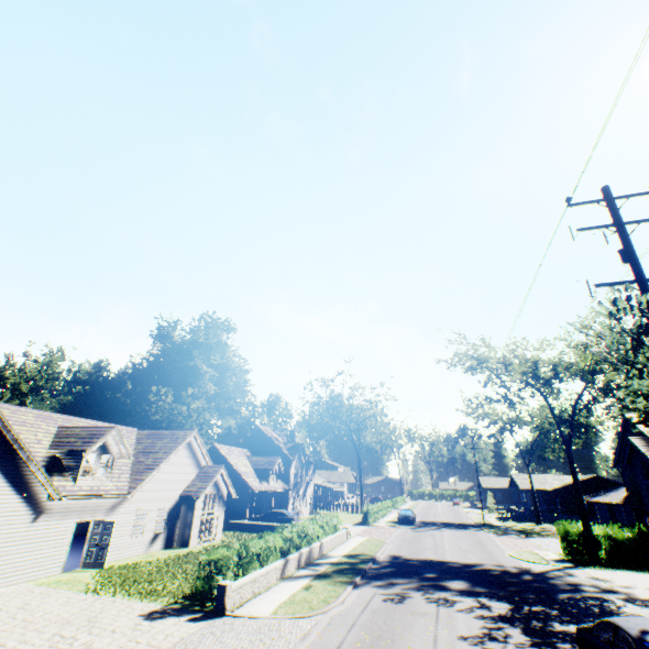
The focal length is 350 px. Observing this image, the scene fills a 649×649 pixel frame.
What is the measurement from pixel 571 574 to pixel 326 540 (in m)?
14.6

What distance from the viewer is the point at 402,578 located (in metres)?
18.5

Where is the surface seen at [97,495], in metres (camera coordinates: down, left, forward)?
(9.28, 12.30, 18.75)

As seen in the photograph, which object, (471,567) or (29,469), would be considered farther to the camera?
(471,567)

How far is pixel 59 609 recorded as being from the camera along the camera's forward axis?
12373 millimetres

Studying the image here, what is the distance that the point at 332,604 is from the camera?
1381 cm

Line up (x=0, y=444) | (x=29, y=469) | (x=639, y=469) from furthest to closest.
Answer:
1. (x=639, y=469)
2. (x=29, y=469)
3. (x=0, y=444)

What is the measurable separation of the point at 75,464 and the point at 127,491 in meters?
3.55

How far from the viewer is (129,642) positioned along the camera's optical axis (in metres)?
10.2

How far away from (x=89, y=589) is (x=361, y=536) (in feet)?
74.6

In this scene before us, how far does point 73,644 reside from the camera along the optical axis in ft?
32.7

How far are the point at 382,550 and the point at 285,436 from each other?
104 feet

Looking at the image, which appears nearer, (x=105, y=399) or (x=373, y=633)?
(x=373, y=633)

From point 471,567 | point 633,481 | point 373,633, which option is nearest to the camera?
point 373,633

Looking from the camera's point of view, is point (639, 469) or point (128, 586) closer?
point (128, 586)

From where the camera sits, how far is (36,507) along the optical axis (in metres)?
16.0

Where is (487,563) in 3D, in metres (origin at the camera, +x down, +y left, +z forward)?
(15.31, -10.34, 22.72)

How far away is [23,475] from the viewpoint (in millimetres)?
15562

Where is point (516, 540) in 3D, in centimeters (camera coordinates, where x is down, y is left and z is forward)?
(1997, -1756, 3283)

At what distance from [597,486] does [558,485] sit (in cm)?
506

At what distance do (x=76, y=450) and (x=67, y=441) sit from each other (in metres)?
1.57

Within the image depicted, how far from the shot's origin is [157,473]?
76.5 feet

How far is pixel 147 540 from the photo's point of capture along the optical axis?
2201 cm
